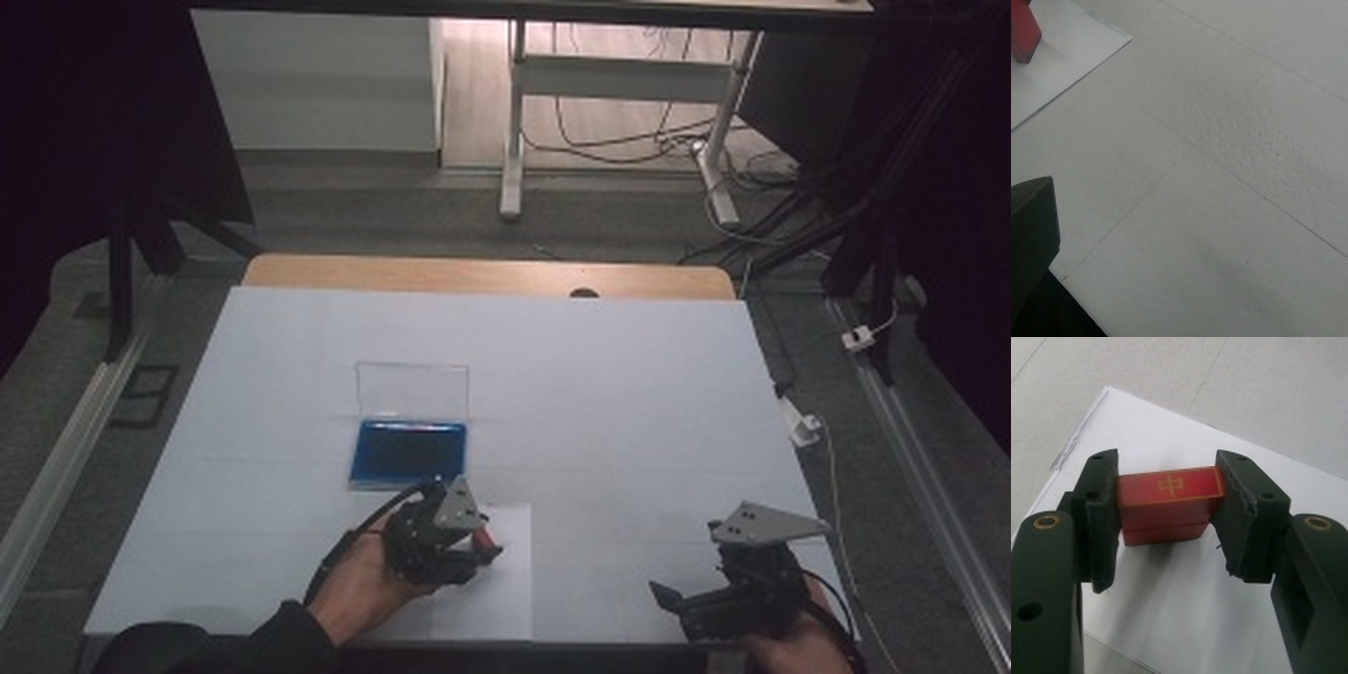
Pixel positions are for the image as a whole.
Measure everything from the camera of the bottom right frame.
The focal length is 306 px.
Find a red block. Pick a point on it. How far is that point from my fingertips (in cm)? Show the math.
Where the fingertips would meet: pixel (1159, 492), depth ≈ 10.8 cm
Red block: pixel (1167, 504), depth ≈ 9.9 cm
Ahead = object depth − fingertip depth = 9.9 − 10.8 = -0.9 cm
Right of the fingertips ≈ 0.2 cm
Down from the fingertips ≈ 0.4 cm
Distance = √(ahead² + right² + down²) = √((-0.9)² + 0.2² + 0.4²) = 1.0 cm
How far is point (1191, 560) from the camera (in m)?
0.126
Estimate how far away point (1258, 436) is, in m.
0.145
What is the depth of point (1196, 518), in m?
0.109
